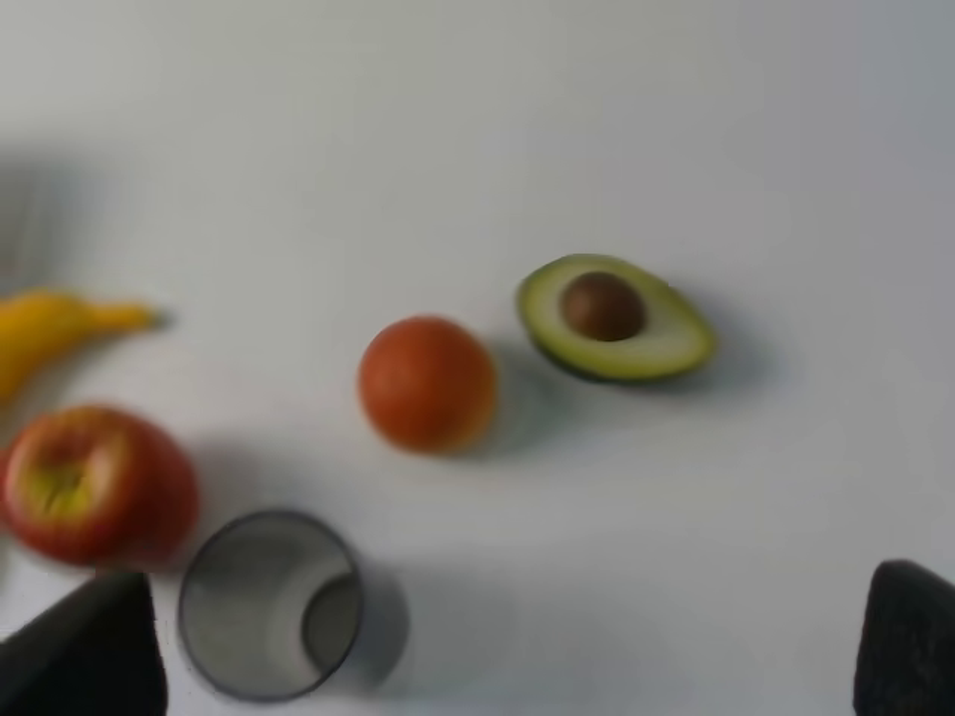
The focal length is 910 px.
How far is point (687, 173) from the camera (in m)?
0.474
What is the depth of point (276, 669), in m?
0.361
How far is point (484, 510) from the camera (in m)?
0.425
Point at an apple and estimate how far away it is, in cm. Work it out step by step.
Location: (97, 485)
Edges: (99, 406), (99, 564)
Size in the image = 564 − 406 = 158 px
Physical size ≈ 6.5 cm
Distance = focal length × physical size ÷ size in the image = 910 × 6.5 ÷ 158 = 37.4 cm
